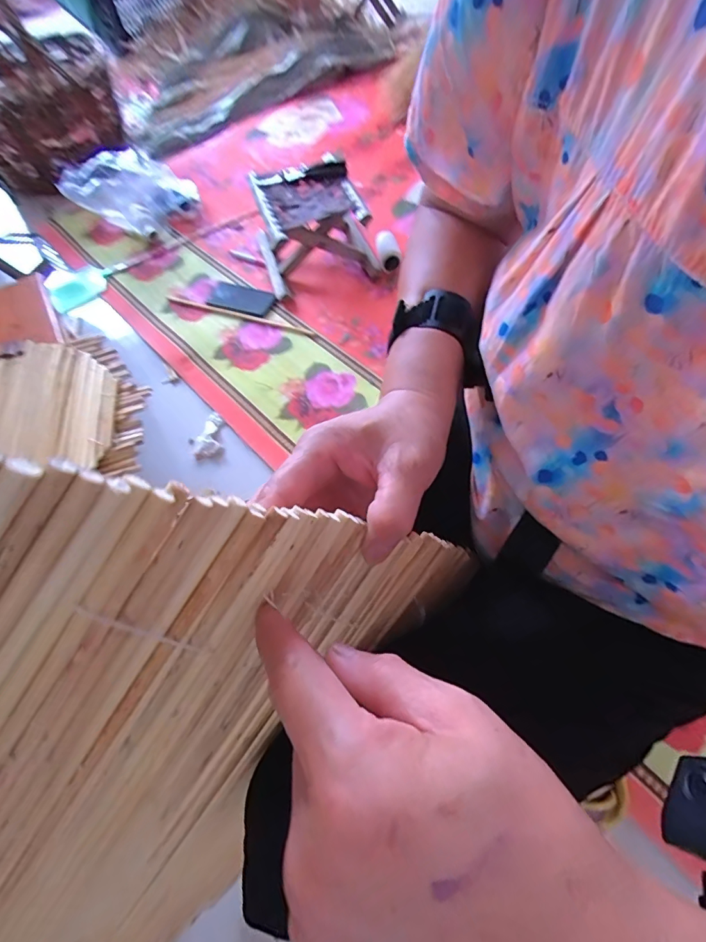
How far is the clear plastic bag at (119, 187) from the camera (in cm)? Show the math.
Edge pixels: (64, 170), (166, 228)
Physical size ≈ 30.4 cm
Size in the image = sqrt((166 - 64)^2 + (228 - 170)^2) = 117 px
Focal length ≈ 440 px
Depth = focal length * physical size / size in the image = 440 * 30.4 / 117 = 114.3 cm
